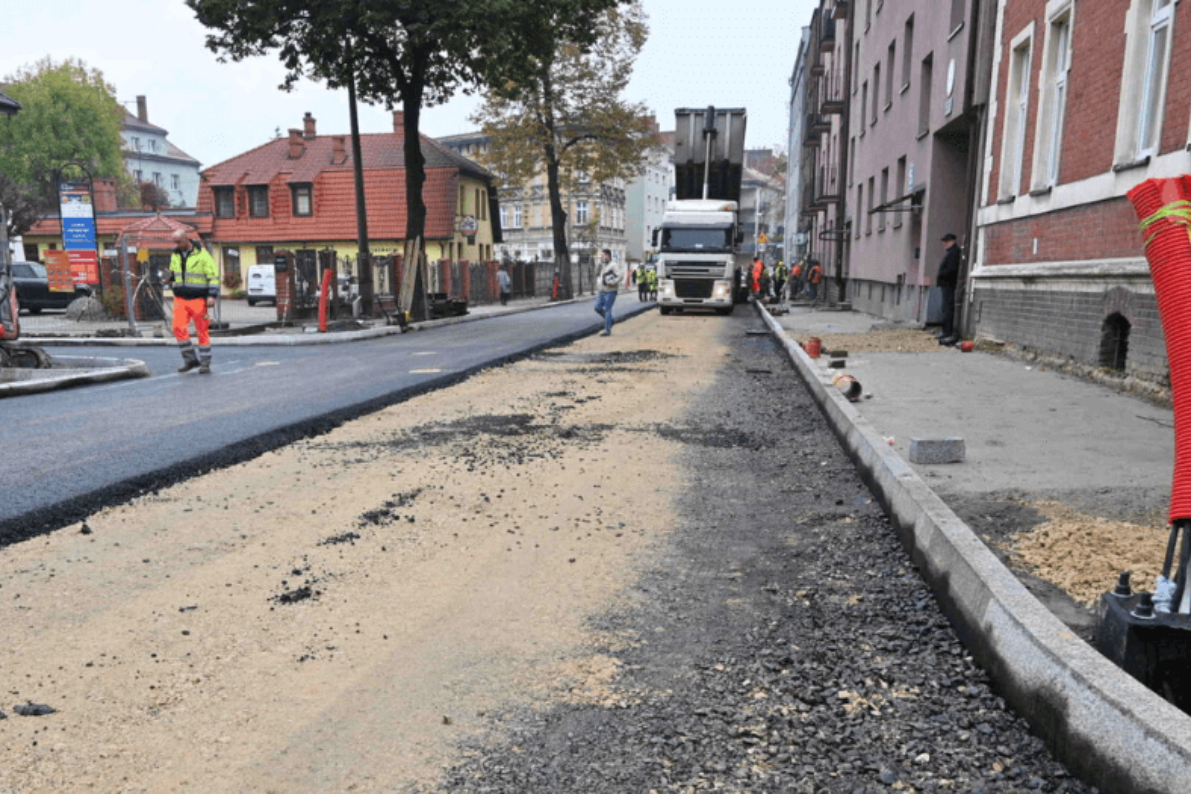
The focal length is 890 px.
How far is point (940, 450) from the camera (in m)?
5.430
